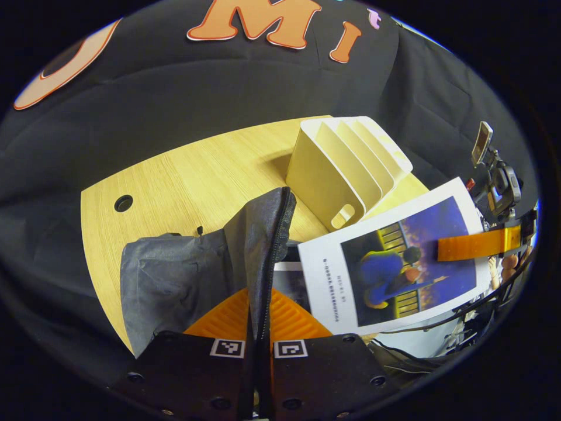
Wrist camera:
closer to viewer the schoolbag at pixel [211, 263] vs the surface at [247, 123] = The schoolbag at pixel [211, 263].
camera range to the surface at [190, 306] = 262 mm.
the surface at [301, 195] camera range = 489 mm.
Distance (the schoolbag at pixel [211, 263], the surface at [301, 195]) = 297 mm.
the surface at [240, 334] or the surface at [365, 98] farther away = The surface at [365, 98].
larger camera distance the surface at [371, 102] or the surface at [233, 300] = The surface at [371, 102].
